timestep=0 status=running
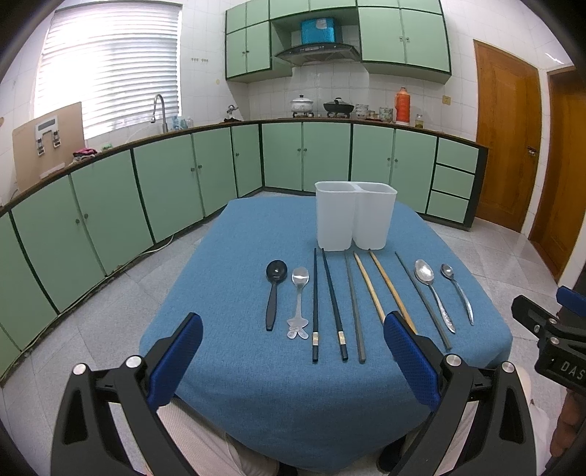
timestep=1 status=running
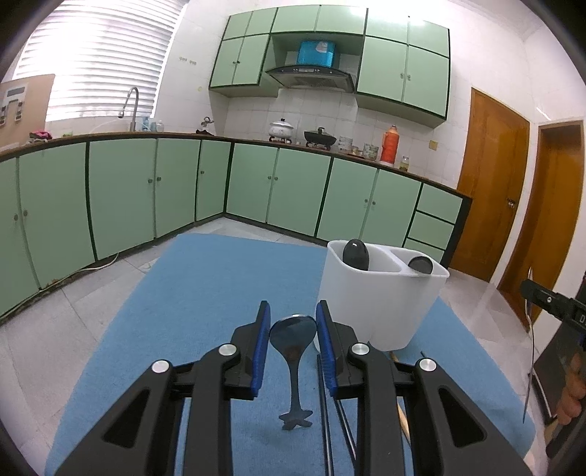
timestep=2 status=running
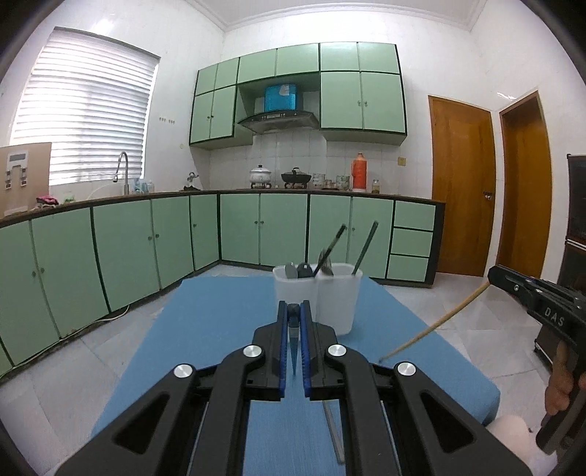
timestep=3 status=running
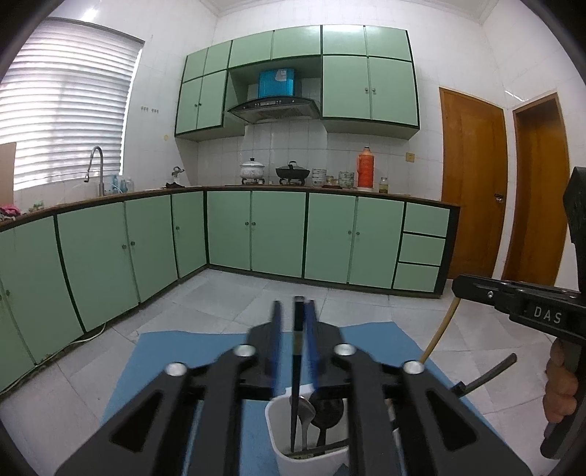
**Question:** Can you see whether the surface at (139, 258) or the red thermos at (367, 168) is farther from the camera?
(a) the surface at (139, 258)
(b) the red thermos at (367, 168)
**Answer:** b

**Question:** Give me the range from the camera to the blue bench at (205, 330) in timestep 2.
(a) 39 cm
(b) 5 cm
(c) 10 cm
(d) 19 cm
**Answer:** a

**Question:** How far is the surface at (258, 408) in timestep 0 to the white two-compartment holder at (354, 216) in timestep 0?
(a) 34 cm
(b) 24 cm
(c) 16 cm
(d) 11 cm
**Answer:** a

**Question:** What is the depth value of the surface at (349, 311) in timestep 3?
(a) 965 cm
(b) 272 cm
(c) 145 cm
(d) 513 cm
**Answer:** c

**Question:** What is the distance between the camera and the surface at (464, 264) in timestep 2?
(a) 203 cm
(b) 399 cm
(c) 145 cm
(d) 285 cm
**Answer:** a

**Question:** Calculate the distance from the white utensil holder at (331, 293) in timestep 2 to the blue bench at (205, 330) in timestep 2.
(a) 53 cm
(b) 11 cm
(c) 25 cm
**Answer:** c

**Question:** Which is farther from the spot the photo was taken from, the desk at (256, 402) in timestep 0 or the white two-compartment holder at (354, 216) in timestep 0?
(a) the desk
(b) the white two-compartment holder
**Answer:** b

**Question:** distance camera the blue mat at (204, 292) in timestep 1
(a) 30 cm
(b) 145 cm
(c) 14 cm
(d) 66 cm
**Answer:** a

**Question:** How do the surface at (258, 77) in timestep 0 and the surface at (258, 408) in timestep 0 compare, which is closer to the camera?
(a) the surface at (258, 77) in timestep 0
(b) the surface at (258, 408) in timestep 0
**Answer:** b

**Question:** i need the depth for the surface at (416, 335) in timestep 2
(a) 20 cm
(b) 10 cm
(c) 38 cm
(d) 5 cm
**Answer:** c

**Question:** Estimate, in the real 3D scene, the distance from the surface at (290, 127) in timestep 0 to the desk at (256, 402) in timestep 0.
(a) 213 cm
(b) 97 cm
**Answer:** a

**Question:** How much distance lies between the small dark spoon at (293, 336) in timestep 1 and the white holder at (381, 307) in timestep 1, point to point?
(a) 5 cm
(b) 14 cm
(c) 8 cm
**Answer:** b

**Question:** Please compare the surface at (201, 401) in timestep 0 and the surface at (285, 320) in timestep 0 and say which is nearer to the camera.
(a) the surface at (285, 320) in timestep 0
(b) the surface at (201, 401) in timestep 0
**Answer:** b

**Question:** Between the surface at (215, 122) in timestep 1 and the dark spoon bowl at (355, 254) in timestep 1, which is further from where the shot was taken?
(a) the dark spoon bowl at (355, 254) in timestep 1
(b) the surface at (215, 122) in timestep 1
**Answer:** b

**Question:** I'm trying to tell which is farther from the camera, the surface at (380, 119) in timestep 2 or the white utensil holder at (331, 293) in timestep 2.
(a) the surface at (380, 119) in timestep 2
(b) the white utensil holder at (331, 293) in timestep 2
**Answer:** a

